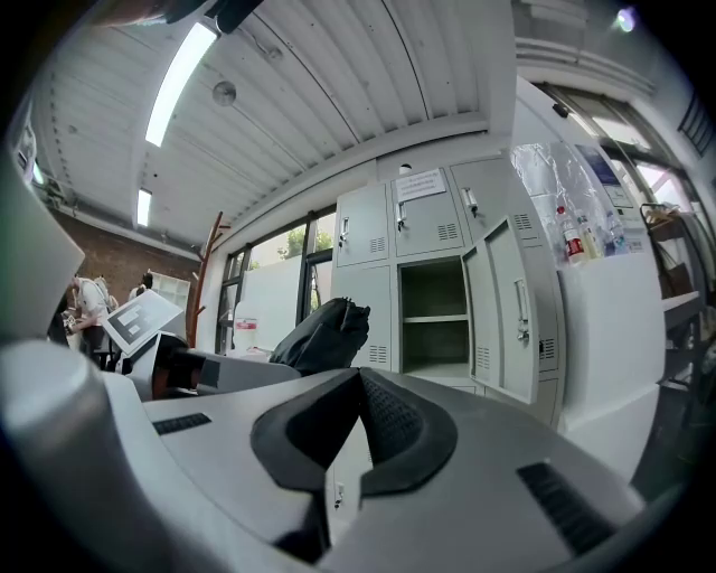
Operator: Estimate depth: the umbrella @ <318, 335>. In centimetres, please.
Robot: 15.8 centimeters
Operator: Work out whether the surface at <435, 377> or the surface at <441, 395> is the more distant one.
Robot: The surface at <435, 377>
Operator: Depth estimate for the surface at <283, 197>, please. In centimetres, please.
Robot: 193.3 centimeters
Operator: Judging from the image, how far is the umbrella @ <318, 335> from the surface at <407, 257> (centimetres)?
Robot: 55.8 centimeters
Operator: Is the surface at <258, 242> less than 500 centimeters out from the lens?
Robot: Yes
Operator: At what distance from the camera does the surface at <330, 159> appear (centimetres)?
Robot: 162.0 centimeters
